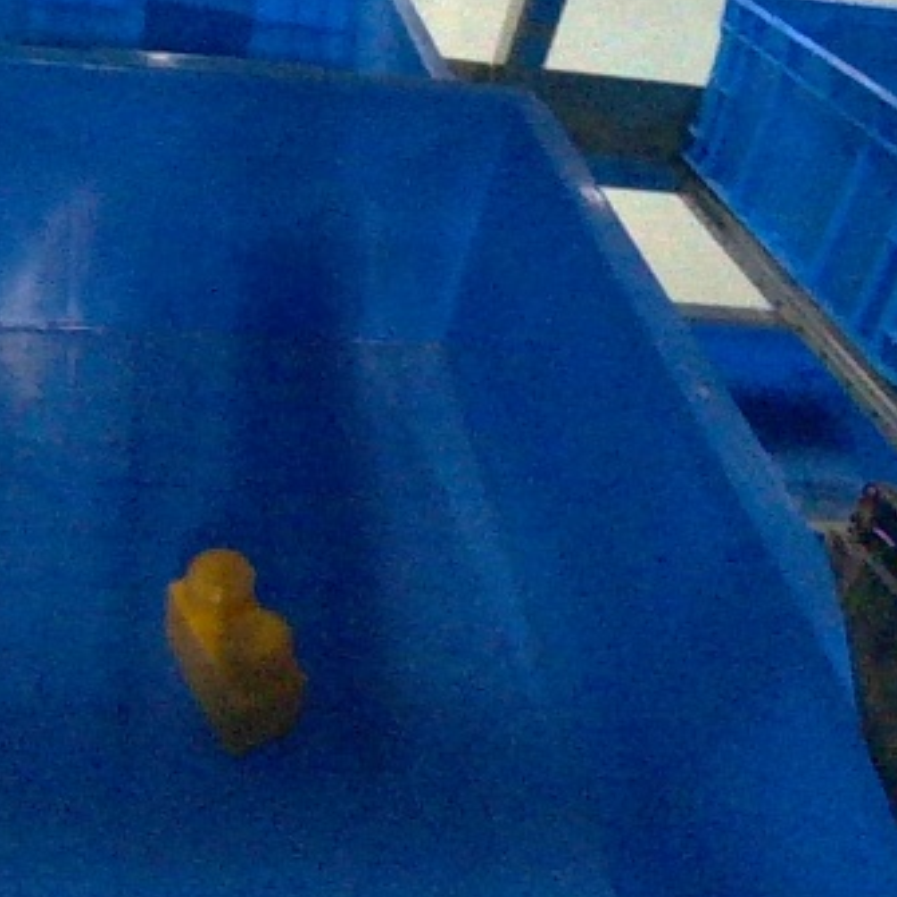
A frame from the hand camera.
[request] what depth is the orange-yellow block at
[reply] 0.424 m
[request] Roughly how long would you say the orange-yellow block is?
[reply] 0.076 m
